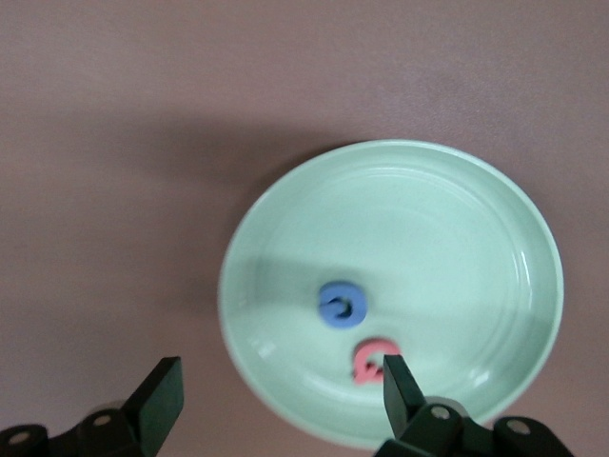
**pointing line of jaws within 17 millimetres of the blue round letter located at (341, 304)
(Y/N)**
N

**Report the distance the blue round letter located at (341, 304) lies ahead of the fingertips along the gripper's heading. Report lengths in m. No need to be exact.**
~0.07 metres

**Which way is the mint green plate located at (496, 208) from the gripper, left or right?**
Right

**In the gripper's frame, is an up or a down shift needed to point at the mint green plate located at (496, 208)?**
Up

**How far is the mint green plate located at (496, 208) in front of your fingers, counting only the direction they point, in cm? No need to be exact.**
~5 centimetres

